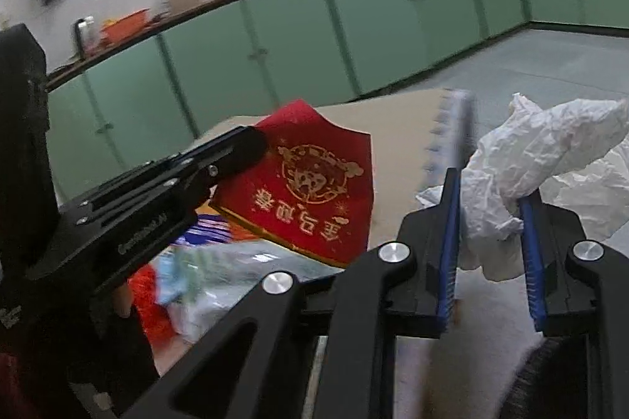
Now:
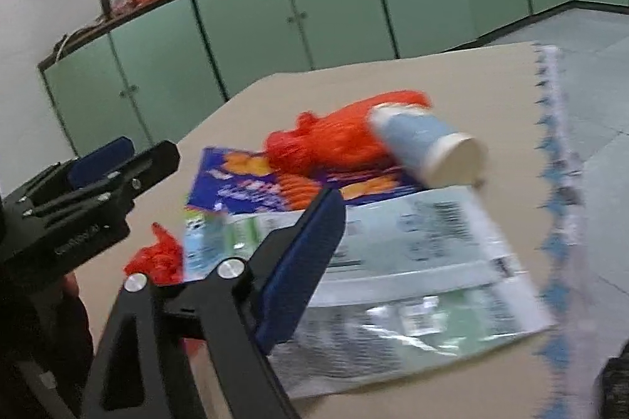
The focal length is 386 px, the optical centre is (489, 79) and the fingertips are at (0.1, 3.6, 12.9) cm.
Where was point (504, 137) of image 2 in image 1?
[400, 181]
